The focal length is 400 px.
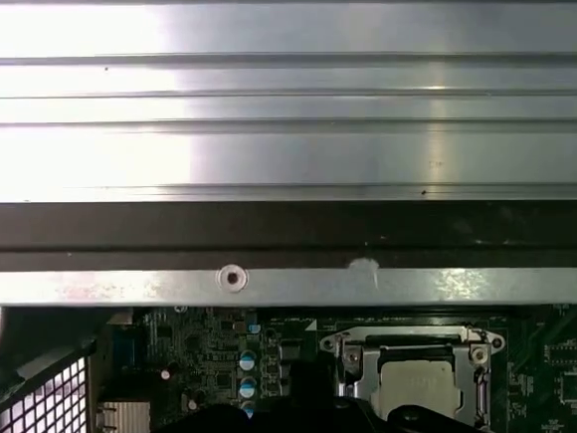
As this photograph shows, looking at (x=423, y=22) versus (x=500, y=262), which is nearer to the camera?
(x=500, y=262)

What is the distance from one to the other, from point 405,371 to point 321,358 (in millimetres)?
46

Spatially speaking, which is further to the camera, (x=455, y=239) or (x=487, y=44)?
(x=487, y=44)

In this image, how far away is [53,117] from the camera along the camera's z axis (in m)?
0.232

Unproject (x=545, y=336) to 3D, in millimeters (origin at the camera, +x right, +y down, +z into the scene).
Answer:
(146, 68, 222)

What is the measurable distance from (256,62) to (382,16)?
0.079m

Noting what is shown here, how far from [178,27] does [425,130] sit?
158 millimetres

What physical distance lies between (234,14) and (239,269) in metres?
0.209

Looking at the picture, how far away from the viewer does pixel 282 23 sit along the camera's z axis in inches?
9.14

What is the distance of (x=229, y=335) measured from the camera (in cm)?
21.9

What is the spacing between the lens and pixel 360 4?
23.3 centimetres

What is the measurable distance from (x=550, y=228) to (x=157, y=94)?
8.59 inches

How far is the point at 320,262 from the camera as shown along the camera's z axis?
0.069 meters

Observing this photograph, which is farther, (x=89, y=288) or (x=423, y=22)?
(x=423, y=22)

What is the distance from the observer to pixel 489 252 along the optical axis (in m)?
0.070

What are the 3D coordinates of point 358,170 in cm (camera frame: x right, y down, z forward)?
(4.2, -2.7, 23.6)

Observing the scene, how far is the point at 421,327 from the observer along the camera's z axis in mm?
219

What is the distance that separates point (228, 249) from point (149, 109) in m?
0.191

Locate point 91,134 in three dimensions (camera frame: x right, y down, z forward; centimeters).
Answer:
(-11.8, -4.9, 23.3)

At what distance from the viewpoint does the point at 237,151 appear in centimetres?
23.5

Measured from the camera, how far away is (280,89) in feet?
0.767
